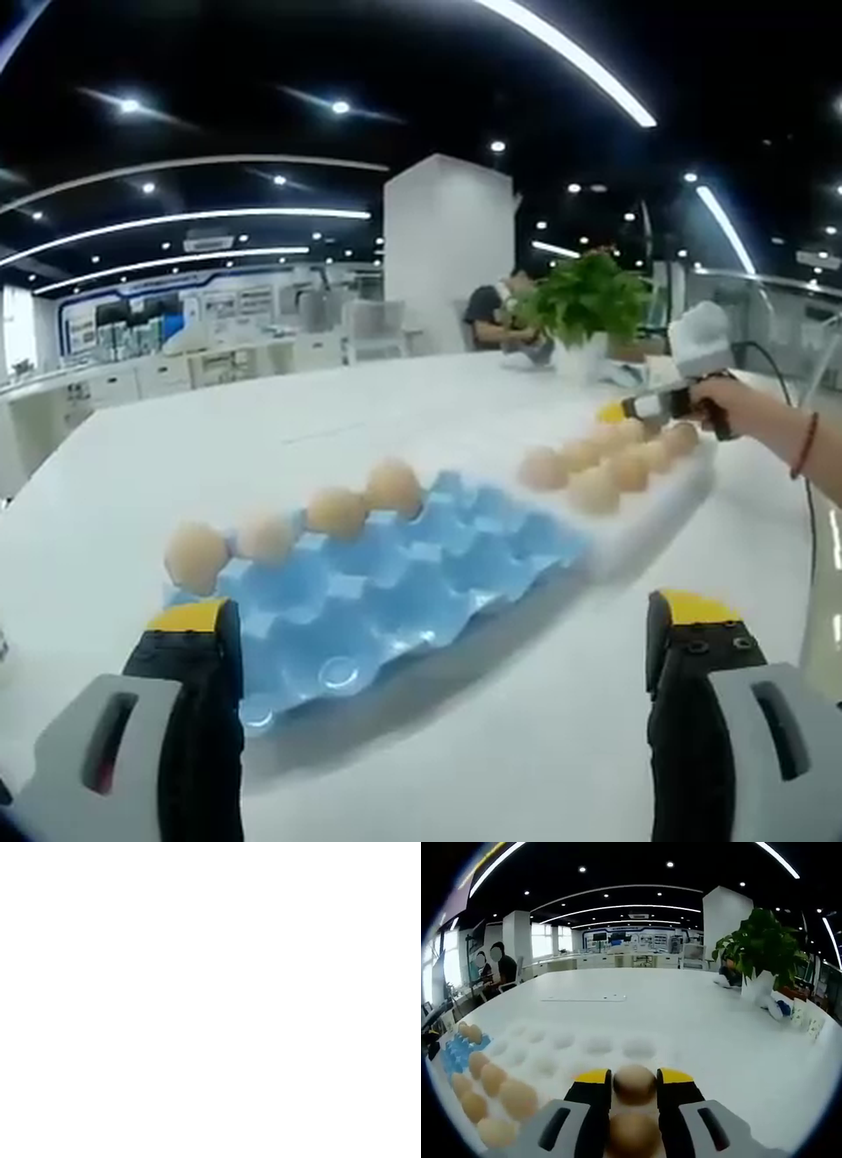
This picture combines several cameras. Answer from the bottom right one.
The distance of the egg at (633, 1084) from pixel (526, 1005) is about 45.7 centimetres.
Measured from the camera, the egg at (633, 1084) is 9.1 centimetres away.
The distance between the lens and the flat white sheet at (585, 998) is 41.0 centimetres.
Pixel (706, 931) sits 299.8 centimetres from the camera.
